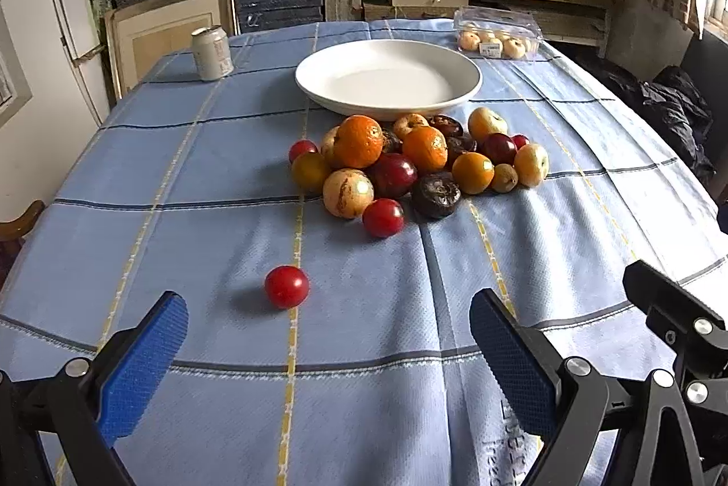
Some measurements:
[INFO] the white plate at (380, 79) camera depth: 19.4in
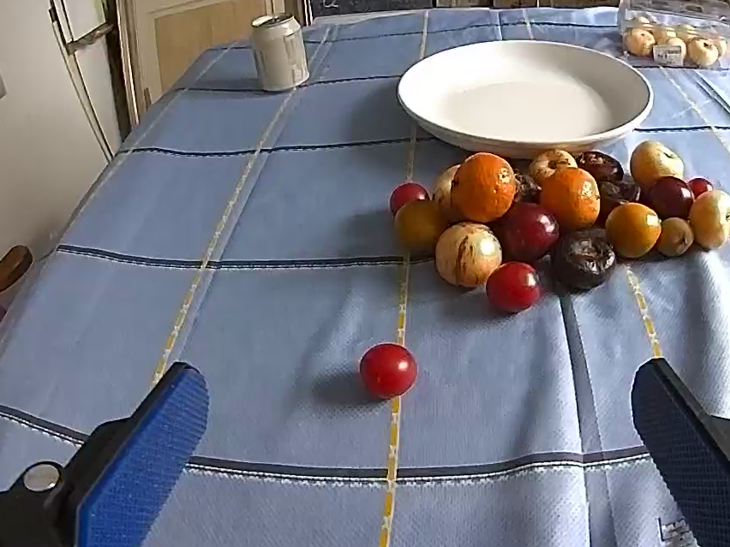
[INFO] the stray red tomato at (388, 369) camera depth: 10.8in
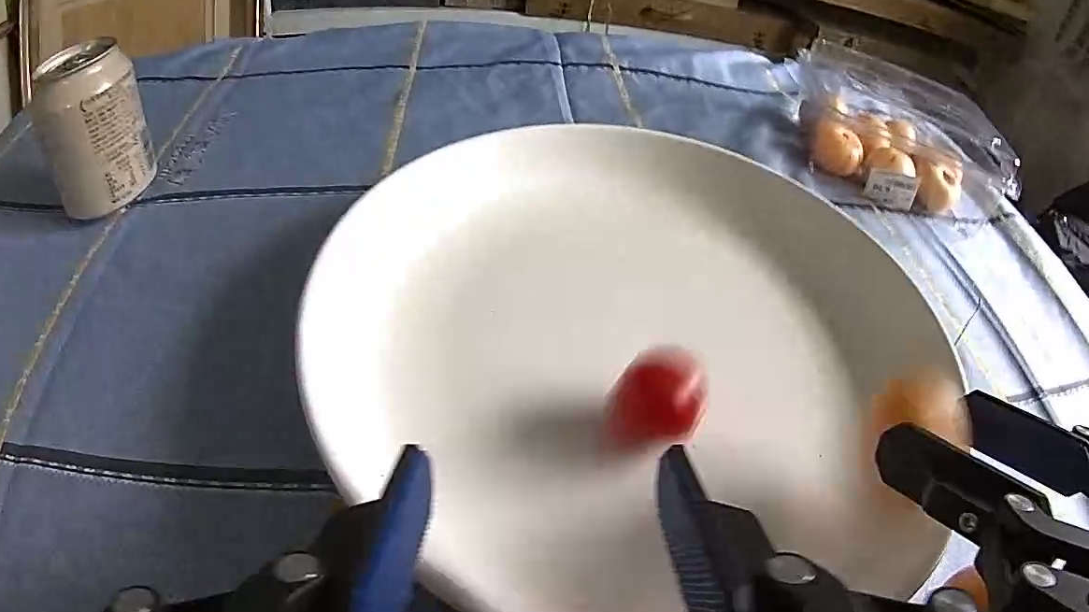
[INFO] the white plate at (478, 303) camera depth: 8.9in
